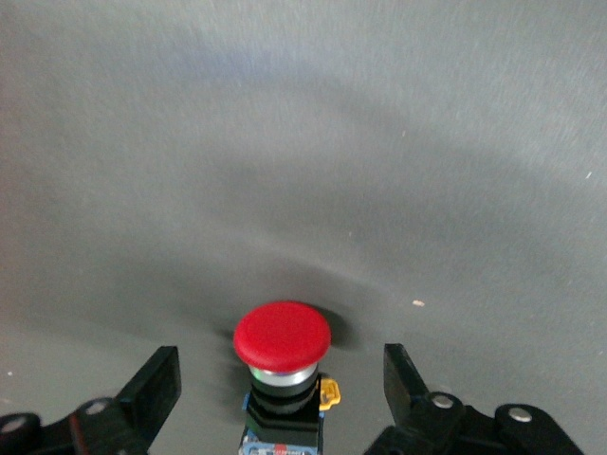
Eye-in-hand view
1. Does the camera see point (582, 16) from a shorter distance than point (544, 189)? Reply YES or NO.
YES
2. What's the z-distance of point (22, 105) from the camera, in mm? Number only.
142
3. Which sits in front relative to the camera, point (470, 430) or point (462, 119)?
point (470, 430)
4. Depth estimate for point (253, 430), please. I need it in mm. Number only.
152
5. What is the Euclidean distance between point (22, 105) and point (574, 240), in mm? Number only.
223
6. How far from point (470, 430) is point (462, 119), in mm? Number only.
101
